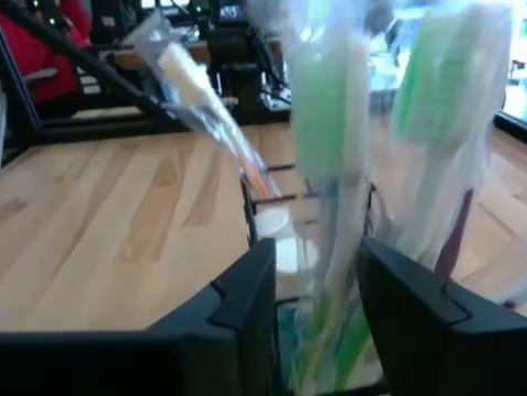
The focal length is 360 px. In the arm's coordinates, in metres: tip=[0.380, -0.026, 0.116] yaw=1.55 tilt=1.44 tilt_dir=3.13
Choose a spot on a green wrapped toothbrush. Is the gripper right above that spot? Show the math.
Green wrapped toothbrush: pixel (326, 131)
Spot straight below the gripper: (323, 255)
Offset right in the image: about 0.002 m
Offset up in the image: about -0.003 m
Image right, in the arm's axes = (cos(yaw), sin(yaw)) = (cos(1.55), sin(1.55)) = (0.021, 1.000)
Image up, in the arm's axes = (-sin(yaw), cos(yaw)) = (-1.000, 0.021)
Move = offset right * image right + offset up * image up = 0.002 * (0.021, 1.000) + (-0.003) * (-1.000, 0.021) = (0.003, 0.002) m
New position = tip + move = (0.380, -0.026) + (0.003, 0.002) = (0.383, -0.024) m
Distance to move = sqrt(0.003^2 + 0.002^2) = 0.004 m
Lined up (within 0.02 m)? 0.004 < 0.02, so yes
